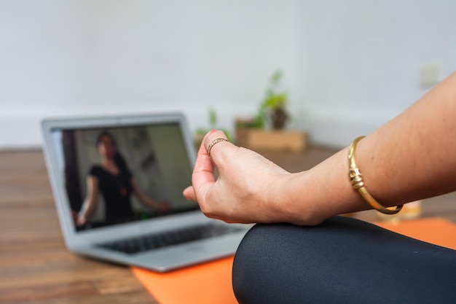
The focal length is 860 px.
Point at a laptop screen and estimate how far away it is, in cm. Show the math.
Location: (122, 172)
Opposite edges: (60, 170), (191, 173)
Size in pixels = √((191 - 60)² + (173 - 170)²) = 131 px
Real size ≈ 20.3 cm
Depth = focal length × real size / size in pixels = 860 × 20.3 / 131 = 133.3 cm
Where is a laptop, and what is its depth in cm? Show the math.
Location: (132, 192)
Opposite edges: (43, 122), (221, 257)
Size in pixels = √((221 - 43)² + (257 - 122)²) = 223 px
Real size ≈ 34.1 cm
Depth = focal length × real size / size in pixels = 860 × 34.1 / 223 = 131.5 cm
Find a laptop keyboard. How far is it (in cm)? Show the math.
Location: (168, 238)
Opposite edges: (100, 246), (241, 228)
Size in pixels = √((241 - 100)² + (246 - 228)²) = 142 px
Real size ≈ 21.2 cm
Depth = focal length × real size / size in pixels = 860 × 21.2 / 142 = 128.4 cm
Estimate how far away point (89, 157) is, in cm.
130.4
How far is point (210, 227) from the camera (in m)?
1.337
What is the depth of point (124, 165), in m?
1.333
